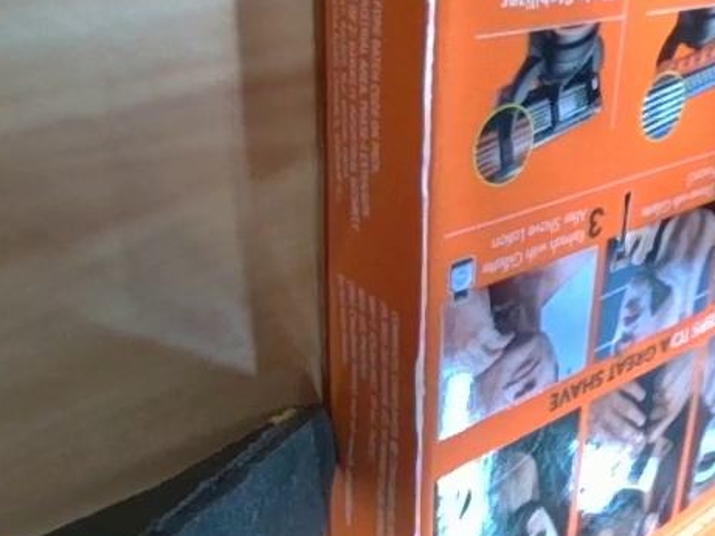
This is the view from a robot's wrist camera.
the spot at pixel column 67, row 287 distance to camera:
12.6cm
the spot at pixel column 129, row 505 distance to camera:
10.9cm
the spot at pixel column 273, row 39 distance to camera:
13.0cm
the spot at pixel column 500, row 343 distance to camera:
13.8cm
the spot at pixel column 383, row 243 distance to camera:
13.1cm
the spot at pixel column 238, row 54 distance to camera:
12.8cm
